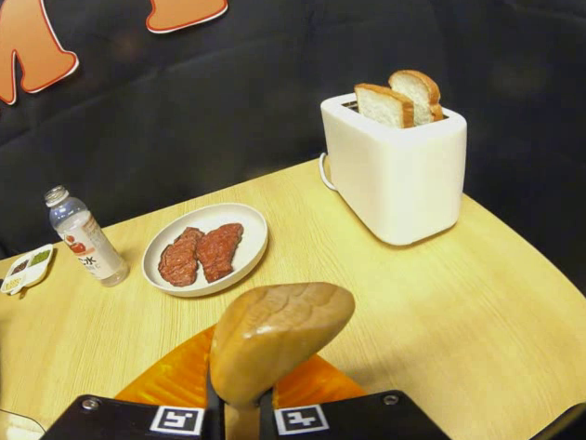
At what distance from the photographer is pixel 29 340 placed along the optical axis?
0.309 meters

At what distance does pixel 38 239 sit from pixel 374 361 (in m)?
0.854

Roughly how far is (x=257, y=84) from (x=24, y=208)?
26.98 inches

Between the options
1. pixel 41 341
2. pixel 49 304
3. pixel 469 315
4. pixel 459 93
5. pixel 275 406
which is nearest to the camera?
pixel 275 406

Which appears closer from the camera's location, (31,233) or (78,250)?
(78,250)

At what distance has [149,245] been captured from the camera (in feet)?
1.456

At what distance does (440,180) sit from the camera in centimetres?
30.4

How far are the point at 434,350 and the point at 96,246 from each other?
463 mm

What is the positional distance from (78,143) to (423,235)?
0.665m

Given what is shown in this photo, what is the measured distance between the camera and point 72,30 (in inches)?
13.25

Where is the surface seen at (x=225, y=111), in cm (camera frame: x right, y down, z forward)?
(-13.0, -24.6, 54.5)

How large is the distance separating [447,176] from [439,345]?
0.202m

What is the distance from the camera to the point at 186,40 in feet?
1.429

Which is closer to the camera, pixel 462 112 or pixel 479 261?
pixel 479 261

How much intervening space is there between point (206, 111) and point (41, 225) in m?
0.565

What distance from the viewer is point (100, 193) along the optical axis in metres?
0.575

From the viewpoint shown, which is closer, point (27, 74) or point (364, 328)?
point (364, 328)

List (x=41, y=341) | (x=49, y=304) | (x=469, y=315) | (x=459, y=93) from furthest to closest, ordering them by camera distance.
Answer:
(x=459, y=93) → (x=49, y=304) → (x=41, y=341) → (x=469, y=315)

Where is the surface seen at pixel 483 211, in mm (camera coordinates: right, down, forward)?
(288, -6, 378)

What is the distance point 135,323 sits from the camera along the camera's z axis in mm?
341

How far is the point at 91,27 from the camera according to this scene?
0.351 meters

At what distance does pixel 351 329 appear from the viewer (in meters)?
0.288

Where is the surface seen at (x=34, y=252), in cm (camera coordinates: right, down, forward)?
(-62.2, 11.1, 52.2)
